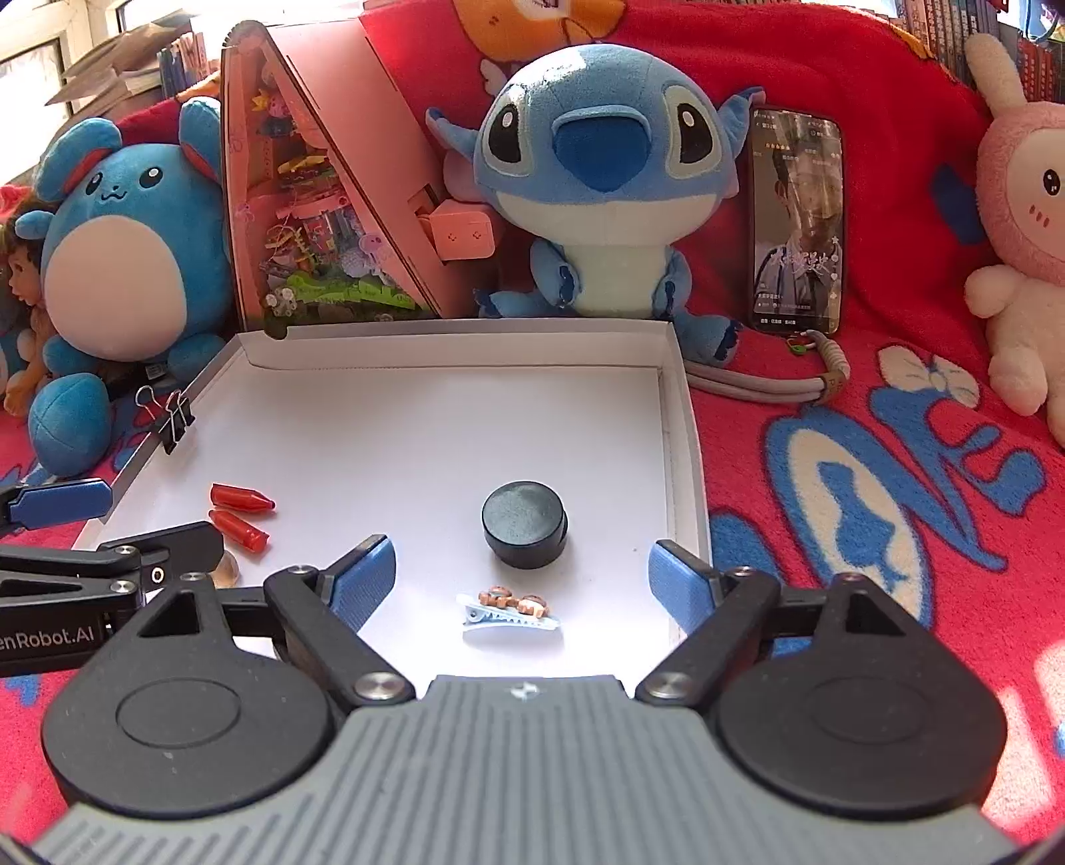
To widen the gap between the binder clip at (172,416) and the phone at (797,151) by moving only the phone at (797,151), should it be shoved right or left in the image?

Right.

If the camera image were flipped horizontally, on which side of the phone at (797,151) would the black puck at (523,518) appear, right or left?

Right.

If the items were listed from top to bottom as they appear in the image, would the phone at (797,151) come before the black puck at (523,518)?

Yes.

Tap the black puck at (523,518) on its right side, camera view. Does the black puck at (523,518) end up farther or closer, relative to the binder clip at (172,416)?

Closer.

